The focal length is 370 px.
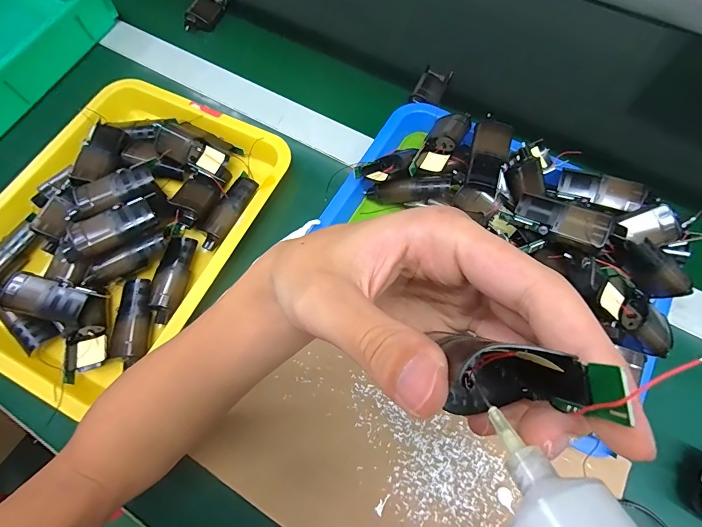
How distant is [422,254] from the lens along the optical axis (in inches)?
5.21

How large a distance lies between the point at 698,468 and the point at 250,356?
37.7 cm

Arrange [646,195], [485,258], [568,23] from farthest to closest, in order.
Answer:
[568,23], [646,195], [485,258]

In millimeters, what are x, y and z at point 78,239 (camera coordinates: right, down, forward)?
(-263, -24, 367)

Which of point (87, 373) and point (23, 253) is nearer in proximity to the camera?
point (87, 373)

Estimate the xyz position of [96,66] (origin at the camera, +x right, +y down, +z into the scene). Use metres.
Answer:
(-0.371, -0.288, 0.546)

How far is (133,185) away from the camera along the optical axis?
0.39 m

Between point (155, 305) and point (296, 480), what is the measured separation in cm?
20.9

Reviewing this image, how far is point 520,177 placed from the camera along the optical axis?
13.95 inches

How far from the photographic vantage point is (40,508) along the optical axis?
234mm

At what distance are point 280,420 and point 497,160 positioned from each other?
12.50 inches

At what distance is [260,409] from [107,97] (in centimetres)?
41.6

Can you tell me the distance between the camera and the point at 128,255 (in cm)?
37.3

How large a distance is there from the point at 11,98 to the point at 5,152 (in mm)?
70

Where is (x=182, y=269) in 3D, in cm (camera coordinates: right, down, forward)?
(-17.1, 0.6, 38.3)

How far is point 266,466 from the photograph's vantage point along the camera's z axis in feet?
1.10

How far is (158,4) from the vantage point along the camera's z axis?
83.1cm

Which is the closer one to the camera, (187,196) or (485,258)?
(485,258)

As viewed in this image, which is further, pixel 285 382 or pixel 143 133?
pixel 143 133

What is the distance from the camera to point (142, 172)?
38.9cm

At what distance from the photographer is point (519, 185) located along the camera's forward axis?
1.168 feet

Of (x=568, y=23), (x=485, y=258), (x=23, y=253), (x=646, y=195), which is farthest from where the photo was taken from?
(x=568, y=23)

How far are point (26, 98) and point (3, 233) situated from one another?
196 mm
